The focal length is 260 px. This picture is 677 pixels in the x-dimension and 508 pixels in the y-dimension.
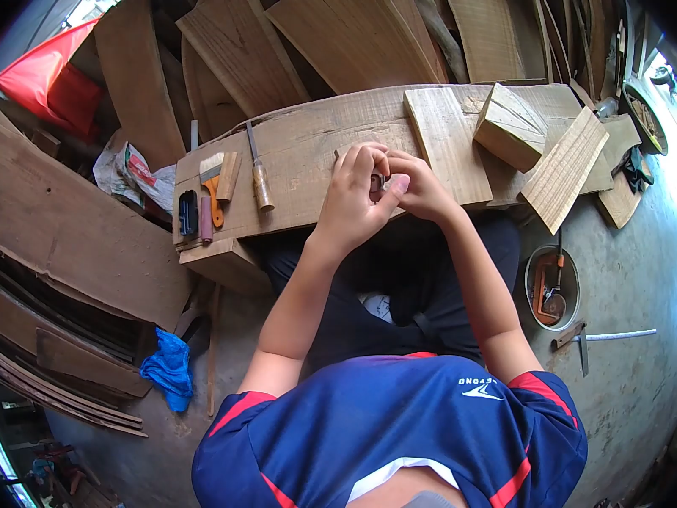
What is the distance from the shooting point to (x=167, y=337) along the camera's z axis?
783 mm

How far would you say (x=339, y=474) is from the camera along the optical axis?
5.99 inches

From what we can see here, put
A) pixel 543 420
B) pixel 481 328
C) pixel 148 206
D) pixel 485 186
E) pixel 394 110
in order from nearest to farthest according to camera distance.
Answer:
pixel 543 420, pixel 481 328, pixel 485 186, pixel 394 110, pixel 148 206

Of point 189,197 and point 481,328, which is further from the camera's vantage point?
point 189,197

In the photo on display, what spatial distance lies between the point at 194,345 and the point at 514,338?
0.98 meters

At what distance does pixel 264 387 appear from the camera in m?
0.30

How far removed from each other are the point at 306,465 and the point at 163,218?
0.90m

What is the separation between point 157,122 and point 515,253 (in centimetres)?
108.9

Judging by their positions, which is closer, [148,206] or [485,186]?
[485,186]

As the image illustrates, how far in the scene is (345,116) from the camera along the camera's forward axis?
53.1cm

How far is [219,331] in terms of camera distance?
859 mm

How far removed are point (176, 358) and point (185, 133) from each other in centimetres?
81.2

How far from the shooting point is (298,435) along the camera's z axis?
0.20 m

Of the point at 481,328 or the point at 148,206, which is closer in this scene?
the point at 481,328

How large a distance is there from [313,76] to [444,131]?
54.2 centimetres

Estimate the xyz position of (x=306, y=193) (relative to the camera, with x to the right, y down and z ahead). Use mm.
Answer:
(-68, -129, 540)

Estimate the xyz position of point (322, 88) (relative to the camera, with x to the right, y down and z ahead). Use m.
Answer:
(-0.051, -0.574, 0.770)

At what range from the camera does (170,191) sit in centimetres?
73.3

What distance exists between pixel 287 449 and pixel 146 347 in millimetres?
1277

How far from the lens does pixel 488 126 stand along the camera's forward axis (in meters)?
0.39

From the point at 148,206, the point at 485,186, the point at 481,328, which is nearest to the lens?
the point at 481,328

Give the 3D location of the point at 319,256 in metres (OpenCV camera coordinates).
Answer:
(-0.023, 0.003, 0.311)

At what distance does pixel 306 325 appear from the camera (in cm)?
36.3
